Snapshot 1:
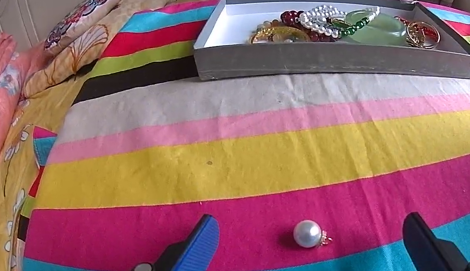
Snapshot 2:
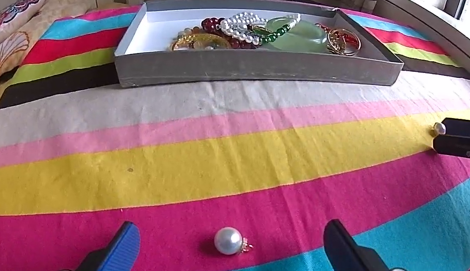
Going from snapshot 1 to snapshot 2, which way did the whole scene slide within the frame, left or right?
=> Left.
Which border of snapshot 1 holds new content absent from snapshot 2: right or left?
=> Left.
